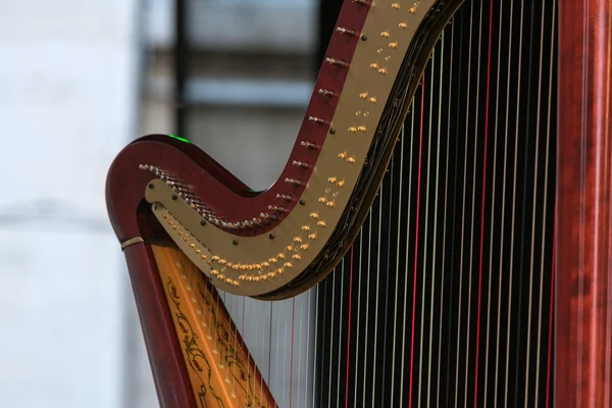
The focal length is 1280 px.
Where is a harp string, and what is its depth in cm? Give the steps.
Location: (437, 192)
Endpoints: (427, 403), (443, 33)
Apparent span = √((443 − 427)² + (403 − 33)²) = 370 px
True span ≈ 62.0 cm
Distance = focal length × true span / apparent span = 1280 × 62.0 / 370 = 214.5 cm
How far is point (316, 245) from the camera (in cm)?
205.9
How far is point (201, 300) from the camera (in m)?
2.52
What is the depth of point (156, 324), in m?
2.49
